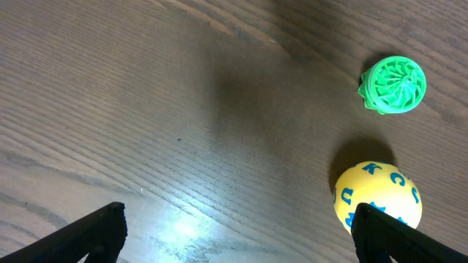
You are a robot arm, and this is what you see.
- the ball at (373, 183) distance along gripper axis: 0.073 m
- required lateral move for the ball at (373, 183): right
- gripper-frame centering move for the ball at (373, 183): right: 0.105 m / down: 0.041 m
